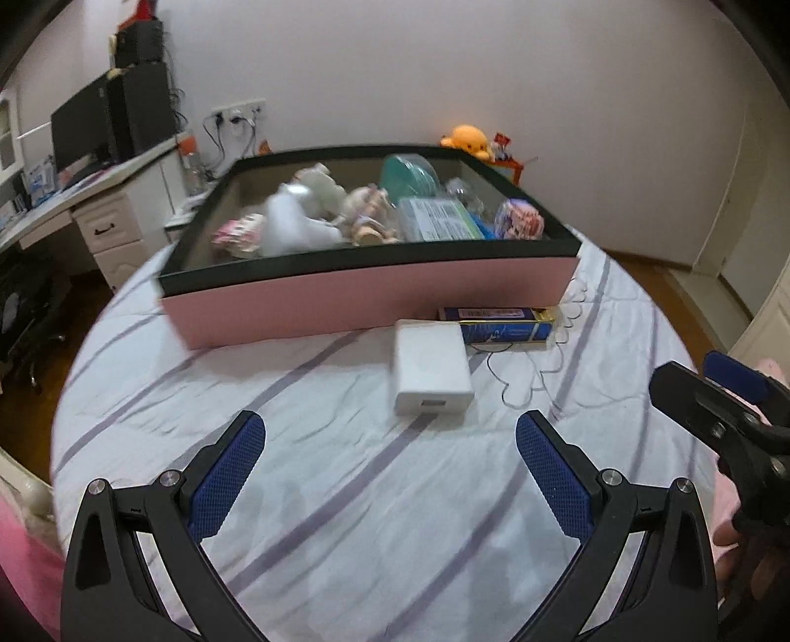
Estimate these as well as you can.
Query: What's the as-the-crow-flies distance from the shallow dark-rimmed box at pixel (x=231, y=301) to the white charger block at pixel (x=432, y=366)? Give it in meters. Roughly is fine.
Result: 0.12 m.
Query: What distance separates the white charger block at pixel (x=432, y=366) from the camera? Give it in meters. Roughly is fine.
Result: 0.15 m.
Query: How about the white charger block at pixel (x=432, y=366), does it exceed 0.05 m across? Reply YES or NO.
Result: NO.
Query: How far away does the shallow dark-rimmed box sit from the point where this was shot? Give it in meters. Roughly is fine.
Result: 0.16 m.
